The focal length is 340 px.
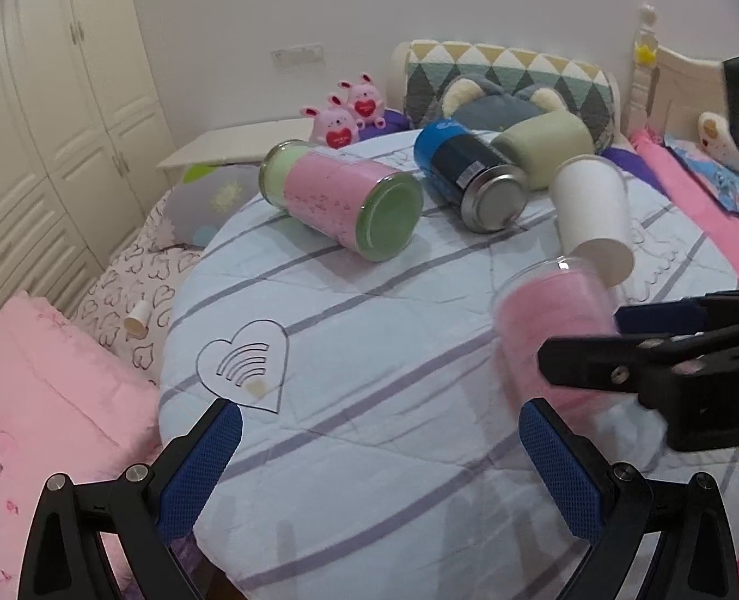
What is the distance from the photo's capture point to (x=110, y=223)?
53.36 inches

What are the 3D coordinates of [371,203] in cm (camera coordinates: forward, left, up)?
(20.8, -0.1, 6.2)

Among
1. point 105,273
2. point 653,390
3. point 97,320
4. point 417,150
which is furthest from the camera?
point 105,273

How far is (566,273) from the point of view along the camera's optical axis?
0.138 metres

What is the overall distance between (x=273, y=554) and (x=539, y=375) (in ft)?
0.493

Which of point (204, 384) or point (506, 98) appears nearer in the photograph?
point (204, 384)

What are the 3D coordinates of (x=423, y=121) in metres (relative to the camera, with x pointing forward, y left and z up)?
(0.936, -0.165, 0.559)

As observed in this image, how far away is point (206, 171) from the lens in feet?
3.613

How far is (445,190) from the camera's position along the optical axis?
0.265 m

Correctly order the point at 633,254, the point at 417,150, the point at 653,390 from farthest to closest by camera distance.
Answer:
the point at 417,150, the point at 633,254, the point at 653,390

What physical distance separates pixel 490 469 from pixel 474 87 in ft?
3.162

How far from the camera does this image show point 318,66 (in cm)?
112.5

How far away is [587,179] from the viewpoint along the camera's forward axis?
20.5cm

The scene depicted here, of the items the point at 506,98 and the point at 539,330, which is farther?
the point at 506,98

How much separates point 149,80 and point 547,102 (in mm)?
1963

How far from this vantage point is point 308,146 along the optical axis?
26.1cm

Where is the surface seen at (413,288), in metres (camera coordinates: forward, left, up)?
(0.229, -0.030, 0.008)

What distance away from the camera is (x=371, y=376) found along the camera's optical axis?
184 millimetres

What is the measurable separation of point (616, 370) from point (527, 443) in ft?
0.133

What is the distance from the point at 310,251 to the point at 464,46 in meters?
1.046

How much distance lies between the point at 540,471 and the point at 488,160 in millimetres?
221

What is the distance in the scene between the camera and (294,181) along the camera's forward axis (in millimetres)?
247

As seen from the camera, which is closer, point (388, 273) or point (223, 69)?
point (388, 273)
